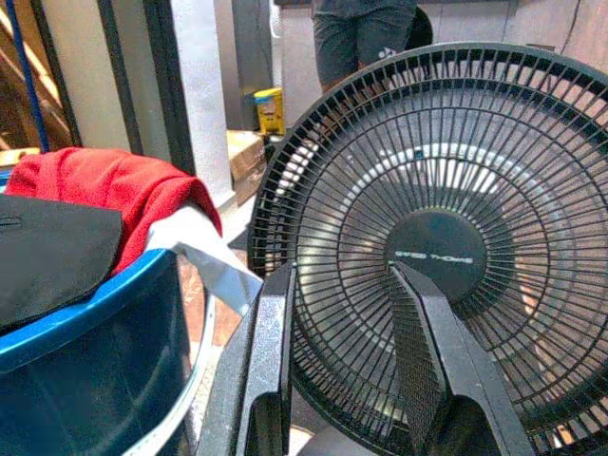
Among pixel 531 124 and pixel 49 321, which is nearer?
pixel 49 321

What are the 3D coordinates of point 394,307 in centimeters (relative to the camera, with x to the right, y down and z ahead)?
(2.6, 2.3, 10.6)

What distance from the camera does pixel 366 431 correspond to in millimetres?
324

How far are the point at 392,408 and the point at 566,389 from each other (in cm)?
13.1

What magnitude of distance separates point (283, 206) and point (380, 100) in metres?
0.123

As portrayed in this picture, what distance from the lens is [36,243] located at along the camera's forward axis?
278 mm

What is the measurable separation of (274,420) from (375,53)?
1.236m

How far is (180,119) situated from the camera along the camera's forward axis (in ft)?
3.508

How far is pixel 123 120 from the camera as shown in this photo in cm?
95.9

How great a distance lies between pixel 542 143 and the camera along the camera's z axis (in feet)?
0.924

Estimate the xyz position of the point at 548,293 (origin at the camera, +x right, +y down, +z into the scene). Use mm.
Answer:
(186, 53, 288)

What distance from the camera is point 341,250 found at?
338mm

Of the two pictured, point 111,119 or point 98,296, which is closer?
point 98,296

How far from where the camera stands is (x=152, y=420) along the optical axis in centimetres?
30.3

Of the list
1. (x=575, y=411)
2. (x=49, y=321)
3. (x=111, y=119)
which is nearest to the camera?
(x=49, y=321)

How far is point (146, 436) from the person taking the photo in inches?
11.77

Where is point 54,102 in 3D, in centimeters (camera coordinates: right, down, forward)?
(-71.3, -34.8, 110.2)

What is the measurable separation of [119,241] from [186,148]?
86.9 cm

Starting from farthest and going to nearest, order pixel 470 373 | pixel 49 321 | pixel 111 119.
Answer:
pixel 111 119 → pixel 49 321 → pixel 470 373

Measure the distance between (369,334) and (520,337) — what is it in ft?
0.386

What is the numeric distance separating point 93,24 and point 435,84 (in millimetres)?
909

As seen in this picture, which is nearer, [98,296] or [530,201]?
[98,296]

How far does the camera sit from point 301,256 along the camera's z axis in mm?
348
